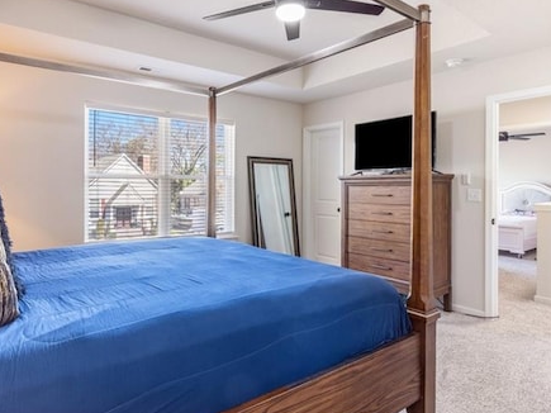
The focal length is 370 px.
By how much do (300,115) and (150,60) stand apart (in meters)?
2.60

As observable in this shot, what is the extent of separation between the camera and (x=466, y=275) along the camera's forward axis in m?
3.83

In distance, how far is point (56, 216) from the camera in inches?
132

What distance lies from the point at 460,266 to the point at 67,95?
13.9ft

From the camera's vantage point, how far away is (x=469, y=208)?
3.81m

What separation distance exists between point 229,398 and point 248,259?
990 mm

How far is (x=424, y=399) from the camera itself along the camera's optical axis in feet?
6.19

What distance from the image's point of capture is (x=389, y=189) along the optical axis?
3.76 m

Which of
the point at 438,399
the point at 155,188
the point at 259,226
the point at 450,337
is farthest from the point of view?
the point at 259,226

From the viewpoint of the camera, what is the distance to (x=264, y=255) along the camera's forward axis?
231 cm

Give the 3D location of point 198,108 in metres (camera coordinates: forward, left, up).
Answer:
(4.30, 0.94, 1.19)

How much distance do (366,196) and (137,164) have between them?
2504 mm

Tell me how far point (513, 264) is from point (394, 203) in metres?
3.58

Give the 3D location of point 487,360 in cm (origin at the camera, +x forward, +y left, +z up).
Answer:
(278, -148, -108)

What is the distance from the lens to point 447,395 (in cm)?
230

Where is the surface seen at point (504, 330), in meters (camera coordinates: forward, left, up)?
(3.38, -1.96, -1.05)

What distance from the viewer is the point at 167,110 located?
4048 millimetres

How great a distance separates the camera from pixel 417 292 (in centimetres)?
187

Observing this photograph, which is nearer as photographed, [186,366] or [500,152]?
[186,366]

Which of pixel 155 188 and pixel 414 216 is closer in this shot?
pixel 414 216

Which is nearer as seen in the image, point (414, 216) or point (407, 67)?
point (414, 216)

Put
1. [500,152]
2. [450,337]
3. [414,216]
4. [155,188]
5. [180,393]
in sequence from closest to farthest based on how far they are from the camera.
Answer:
[180,393] < [414,216] < [450,337] < [155,188] < [500,152]

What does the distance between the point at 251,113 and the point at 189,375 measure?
4.06 meters
